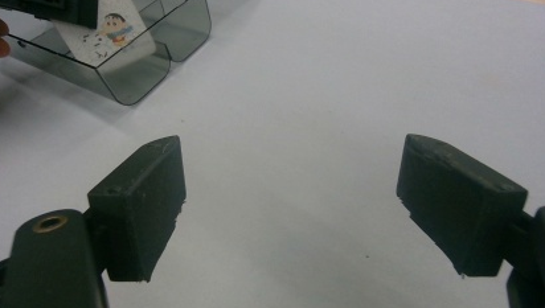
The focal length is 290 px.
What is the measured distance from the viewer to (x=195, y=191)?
7.07 inches

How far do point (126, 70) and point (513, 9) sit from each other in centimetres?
34.7

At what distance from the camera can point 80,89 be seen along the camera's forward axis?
9.75 inches

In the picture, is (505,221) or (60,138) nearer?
(505,221)

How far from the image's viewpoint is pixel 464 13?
0.272 meters

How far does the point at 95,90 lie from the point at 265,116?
0.134 metres

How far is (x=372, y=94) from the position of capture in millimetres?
219

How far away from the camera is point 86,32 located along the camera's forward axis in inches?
8.50

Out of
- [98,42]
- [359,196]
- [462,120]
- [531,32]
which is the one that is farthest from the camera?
[531,32]

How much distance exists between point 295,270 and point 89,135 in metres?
0.180

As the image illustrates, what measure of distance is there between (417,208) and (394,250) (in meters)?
0.073

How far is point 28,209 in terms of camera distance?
0.590 feet

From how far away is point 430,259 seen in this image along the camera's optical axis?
14.7 centimetres

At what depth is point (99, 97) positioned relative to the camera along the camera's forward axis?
0.786 ft

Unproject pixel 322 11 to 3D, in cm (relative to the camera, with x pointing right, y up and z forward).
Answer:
(5.1, 14.6, 29.3)

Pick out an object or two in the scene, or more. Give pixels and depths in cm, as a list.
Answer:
- card (103, 32): 22.1 cm

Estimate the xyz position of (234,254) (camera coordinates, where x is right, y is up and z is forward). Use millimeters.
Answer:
(-20, -54, 153)

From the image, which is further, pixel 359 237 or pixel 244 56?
pixel 244 56
